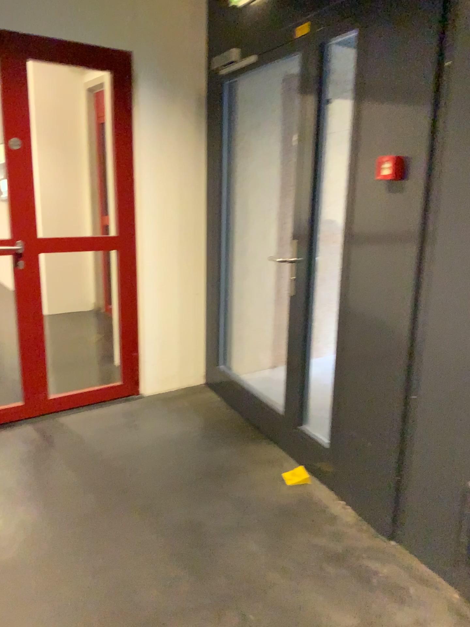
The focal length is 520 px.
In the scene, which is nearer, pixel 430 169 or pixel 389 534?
pixel 430 169

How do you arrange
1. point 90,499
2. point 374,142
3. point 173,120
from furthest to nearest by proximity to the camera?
point 173,120, point 90,499, point 374,142

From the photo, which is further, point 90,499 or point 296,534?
point 90,499

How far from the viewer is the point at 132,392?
3566 millimetres

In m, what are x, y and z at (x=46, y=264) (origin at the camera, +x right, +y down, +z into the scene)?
(-1.10, -0.27, 3.02)

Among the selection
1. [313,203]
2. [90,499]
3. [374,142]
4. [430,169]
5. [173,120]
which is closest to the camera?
[430,169]

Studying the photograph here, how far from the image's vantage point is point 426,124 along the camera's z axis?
6.07 ft

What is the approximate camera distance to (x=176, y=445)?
2898 mm

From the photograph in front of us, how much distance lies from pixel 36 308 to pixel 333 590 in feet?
7.07

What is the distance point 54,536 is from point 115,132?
2.52 metres

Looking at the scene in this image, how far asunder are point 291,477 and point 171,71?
245cm

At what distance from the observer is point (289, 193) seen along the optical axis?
12.1ft

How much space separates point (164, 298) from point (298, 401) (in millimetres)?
1195

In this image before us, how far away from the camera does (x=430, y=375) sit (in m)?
1.95

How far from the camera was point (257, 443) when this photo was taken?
9.75ft

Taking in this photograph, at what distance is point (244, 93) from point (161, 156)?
76cm

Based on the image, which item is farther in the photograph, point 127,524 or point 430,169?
point 127,524

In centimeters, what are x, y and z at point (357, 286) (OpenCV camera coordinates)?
(52, -11, 223)

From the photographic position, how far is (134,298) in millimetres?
3453

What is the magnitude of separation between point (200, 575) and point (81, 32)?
9.15 feet

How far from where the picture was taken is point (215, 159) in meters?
3.46

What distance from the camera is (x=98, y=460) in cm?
270

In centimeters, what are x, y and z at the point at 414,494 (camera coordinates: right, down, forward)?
(71, 73, 207)
